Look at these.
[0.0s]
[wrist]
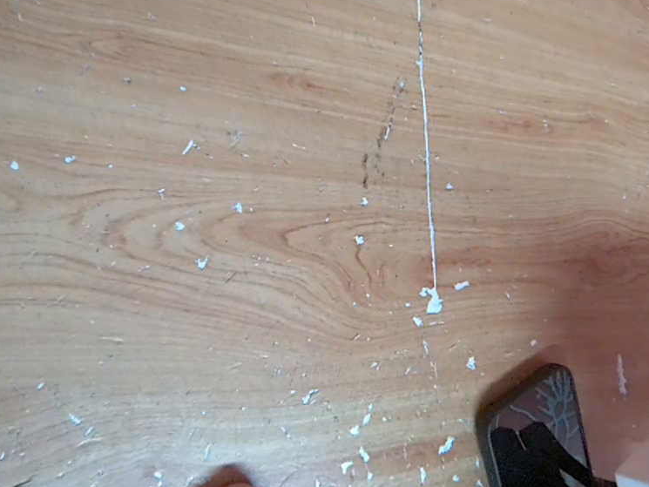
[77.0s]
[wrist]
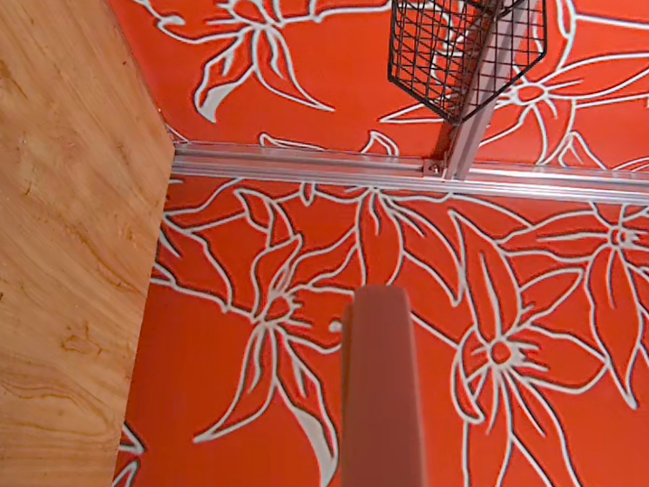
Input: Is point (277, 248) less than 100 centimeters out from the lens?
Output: yes
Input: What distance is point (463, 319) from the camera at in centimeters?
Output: 78.8 centimeters
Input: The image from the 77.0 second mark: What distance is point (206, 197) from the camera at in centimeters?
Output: 86.0 centimeters
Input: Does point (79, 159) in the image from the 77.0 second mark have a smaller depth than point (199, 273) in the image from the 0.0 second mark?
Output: no
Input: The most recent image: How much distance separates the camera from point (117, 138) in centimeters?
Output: 60.8 centimeters
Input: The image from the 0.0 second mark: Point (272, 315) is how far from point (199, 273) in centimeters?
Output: 3.9 centimeters
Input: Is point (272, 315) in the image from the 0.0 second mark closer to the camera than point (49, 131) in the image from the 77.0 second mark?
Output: yes
